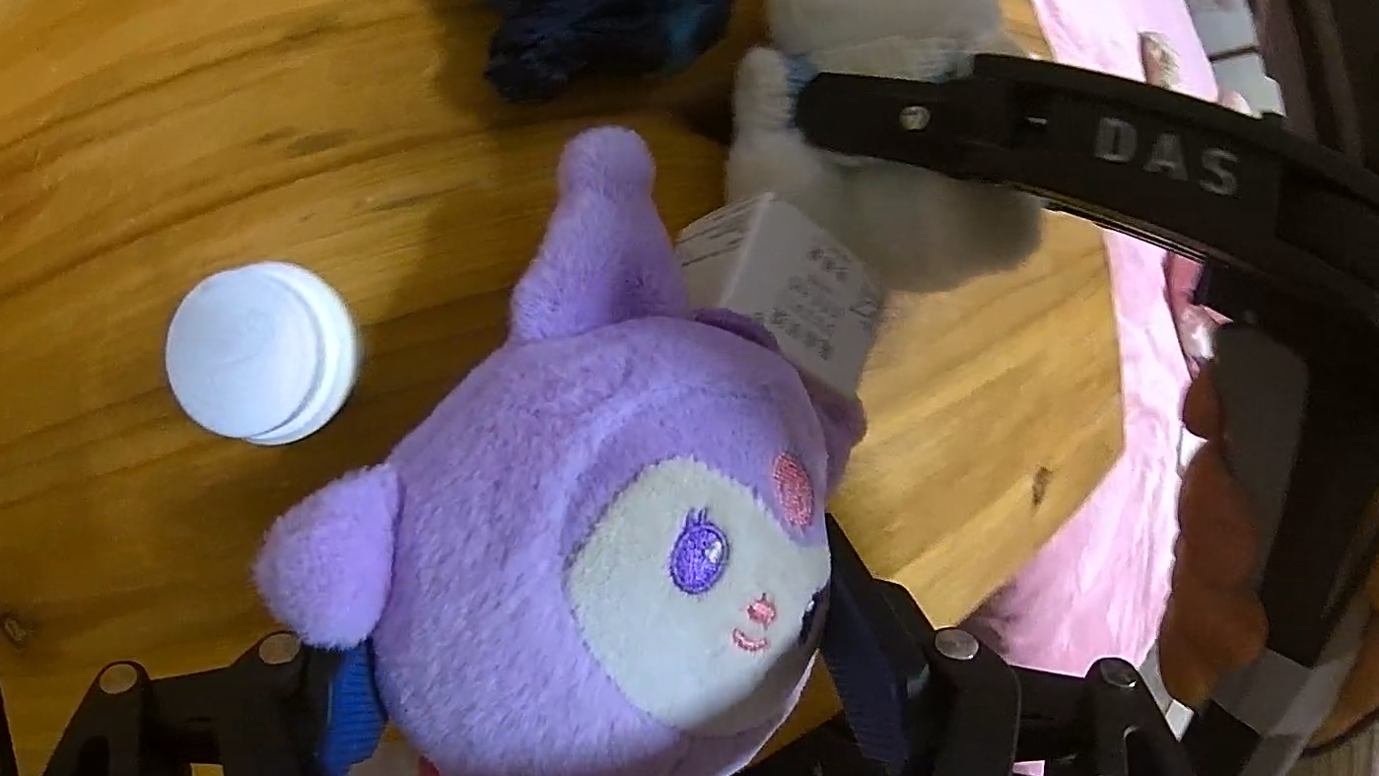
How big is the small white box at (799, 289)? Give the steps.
Physical size ≈ 4.8 cm
Edges: (691, 225), (875, 334)
Size in the image = √((875 - 691)² + (334 - 225)²) = 214 px
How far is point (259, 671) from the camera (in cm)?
6.6
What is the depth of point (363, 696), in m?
0.072
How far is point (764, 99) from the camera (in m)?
0.133
